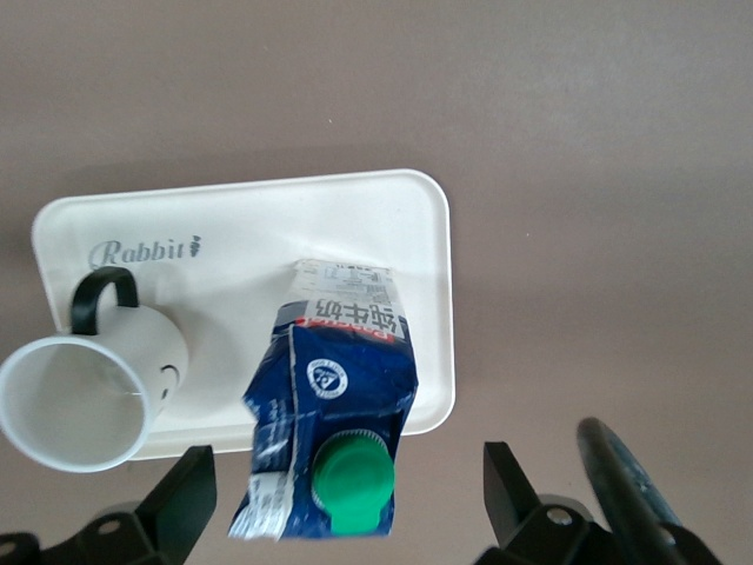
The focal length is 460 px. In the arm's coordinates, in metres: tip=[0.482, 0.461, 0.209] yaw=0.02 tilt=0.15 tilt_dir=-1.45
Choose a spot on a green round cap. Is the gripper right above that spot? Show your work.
Green round cap: pixel (354, 467)
Where the gripper would land: (350, 431)
Offset right in the image: about 0.002 m
Offset up in the image: about -0.009 m
Image right, in the arm's axes = (cos(yaw), sin(yaw)) = (cos(0.02), sin(0.02)) = (1.000, 0.020)
Image up, in the arm's axes = (-sin(yaw), cos(yaw)) = (-0.020, 1.000)
Move = offset right * image right + offset up * image up = 0.002 * (1.000, 0.020) + (-0.009) * (-0.020, 1.000) = (0.002, -0.009) m
New position = tip + move = (0.482, 0.461) + (0.002, -0.009) = (0.484, 0.452) m
Length of the move = sqrt(0.002^2 + (-0.009)^2) = 0.009 m
Lined up (within 0.02 m)? 0.009 < 0.02, so yes
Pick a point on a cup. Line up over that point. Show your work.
Cup: pixel (85, 393)
Where the gripper would land: (350, 431)
Offset right in the image: about -0.203 m
Offset up in the image: about -0.064 m (measured parallel to the ground, though from here the point appears above the landing spot)
Image right, in the arm's axes = (cos(yaw), sin(yaw)) = (cos(0.02), sin(0.02)) = (1.000, 0.020)
Image up, in the arm's axes = (-sin(yaw), cos(yaw)) = (-0.020, 1.000)
Move = offset right * image right + offset up * image up = -0.203 * (1.000, 0.020) + (-0.064) * (-0.020, 1.000) = (-0.202, -0.068) m
New position = tip + move = (0.482, 0.461) + (-0.202, -0.068) = (0.280, 0.393) m
Length of the move = sqrt((-0.202)^2 + (-0.068)^2) = 0.213 m
Lined up already (within 0.02 m)? 0.213 >= 0.02, so no
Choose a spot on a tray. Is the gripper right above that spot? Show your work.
Tray: pixel (210, 253)
Where the gripper would land: (350, 431)
Offset right in the image: about -0.112 m
Offset up in the image: about 0.034 m
Image right, in the arm's axes = (cos(yaw), sin(yaw)) = (cos(0.02), sin(0.02)) = (1.000, 0.020)
Image up, in the arm's axes = (-sin(yaw), cos(yaw)) = (-0.020, 1.000)
Move = offset right * image right + offset up * image up = -0.112 * (1.000, 0.020) + 0.034 * (-0.020, 1.000) = (-0.113, 0.032) m
New position = tip + move = (0.482, 0.461) + (-0.113, 0.032) = (0.369, 0.493) m
Length of the move = sqrt((-0.113)^2 + 0.032^2) = 0.117 m
Lined up (within 0.02 m)? 0.117 >= 0.02, so no
